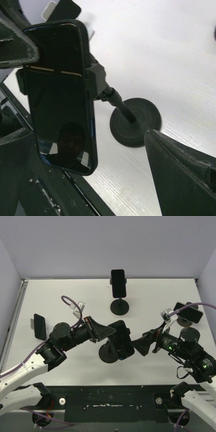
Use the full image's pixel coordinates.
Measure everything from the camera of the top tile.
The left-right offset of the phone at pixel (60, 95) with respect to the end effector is 2.8 centimetres to the left.
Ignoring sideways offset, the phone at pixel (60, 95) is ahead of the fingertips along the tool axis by 4.5 centimetres.
